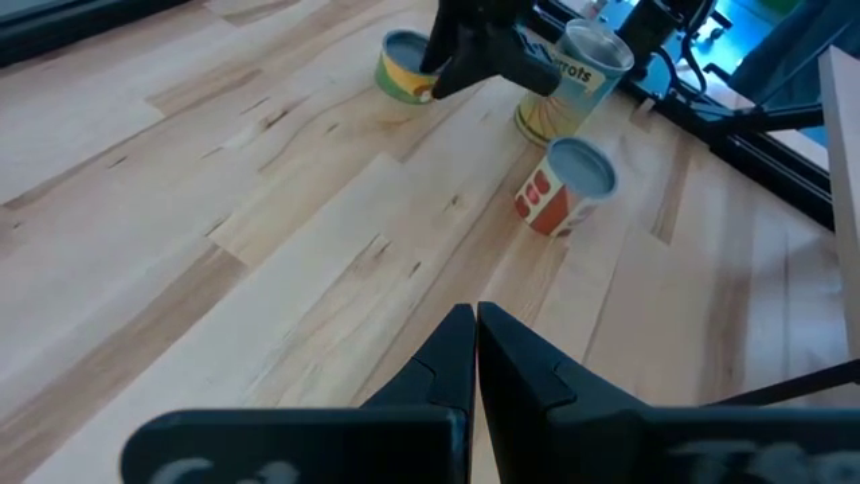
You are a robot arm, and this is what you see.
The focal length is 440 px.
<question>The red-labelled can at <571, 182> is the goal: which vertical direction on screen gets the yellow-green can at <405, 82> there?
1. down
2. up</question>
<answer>1</answer>
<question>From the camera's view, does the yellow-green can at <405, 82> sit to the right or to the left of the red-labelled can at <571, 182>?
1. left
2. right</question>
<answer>1</answer>
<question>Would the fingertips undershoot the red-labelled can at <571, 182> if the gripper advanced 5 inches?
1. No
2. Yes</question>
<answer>2</answer>
